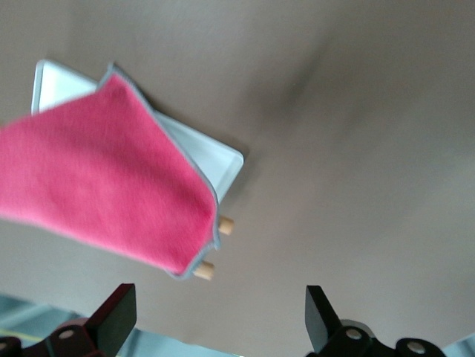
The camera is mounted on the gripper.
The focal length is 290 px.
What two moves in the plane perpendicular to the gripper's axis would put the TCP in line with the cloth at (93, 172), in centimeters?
left by 11.5 cm and up by 6.2 cm
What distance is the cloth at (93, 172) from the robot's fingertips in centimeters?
15.7 cm
